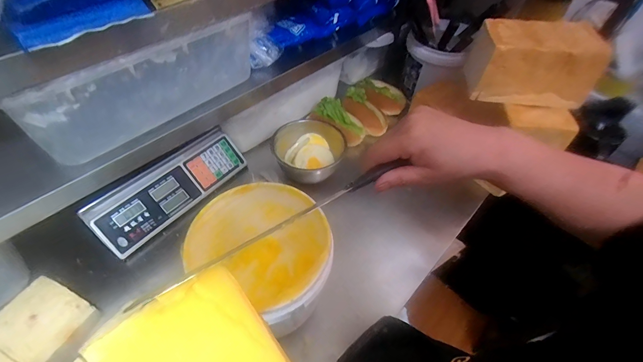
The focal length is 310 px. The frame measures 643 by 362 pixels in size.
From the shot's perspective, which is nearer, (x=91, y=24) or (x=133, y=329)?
(x=133, y=329)

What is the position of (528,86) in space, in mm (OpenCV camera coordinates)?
(387, -177, 583)

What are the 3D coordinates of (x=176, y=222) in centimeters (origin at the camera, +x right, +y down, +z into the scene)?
(-31.6, 9.0, 68.2)

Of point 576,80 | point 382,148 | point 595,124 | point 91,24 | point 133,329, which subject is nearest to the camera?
point 133,329

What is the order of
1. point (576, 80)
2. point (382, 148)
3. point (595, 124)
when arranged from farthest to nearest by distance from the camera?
point (595, 124), point (576, 80), point (382, 148)

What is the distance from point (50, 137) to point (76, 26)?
170 millimetres

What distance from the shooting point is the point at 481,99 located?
0.612 metres

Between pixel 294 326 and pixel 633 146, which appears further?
pixel 633 146

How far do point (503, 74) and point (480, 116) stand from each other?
0.105m

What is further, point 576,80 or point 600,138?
point 600,138

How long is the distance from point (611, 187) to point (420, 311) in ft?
4.261

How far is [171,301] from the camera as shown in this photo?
229 millimetres

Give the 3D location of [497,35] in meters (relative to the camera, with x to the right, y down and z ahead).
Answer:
(0.325, -0.268, 0.574)

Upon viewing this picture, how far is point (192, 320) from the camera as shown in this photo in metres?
0.228

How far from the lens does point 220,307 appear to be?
0.235 m

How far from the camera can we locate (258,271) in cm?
61.5

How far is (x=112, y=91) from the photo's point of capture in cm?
46.8

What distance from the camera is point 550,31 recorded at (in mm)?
573

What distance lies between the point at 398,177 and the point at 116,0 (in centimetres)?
41.6

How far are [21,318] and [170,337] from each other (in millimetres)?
484

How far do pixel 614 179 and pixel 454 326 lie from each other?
129.1 cm

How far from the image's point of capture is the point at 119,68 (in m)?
0.459

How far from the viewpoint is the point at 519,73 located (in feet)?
1.869
